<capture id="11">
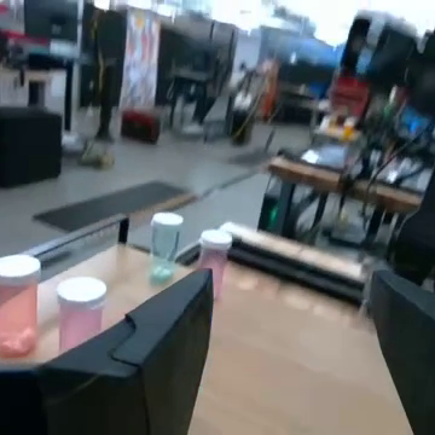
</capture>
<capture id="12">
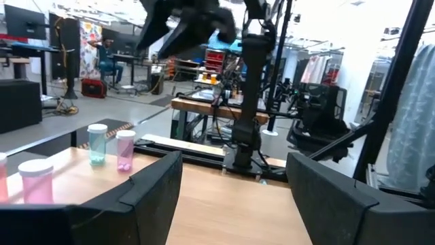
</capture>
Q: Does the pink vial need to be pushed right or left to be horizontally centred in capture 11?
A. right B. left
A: A
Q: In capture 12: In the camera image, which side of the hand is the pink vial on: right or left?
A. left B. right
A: A
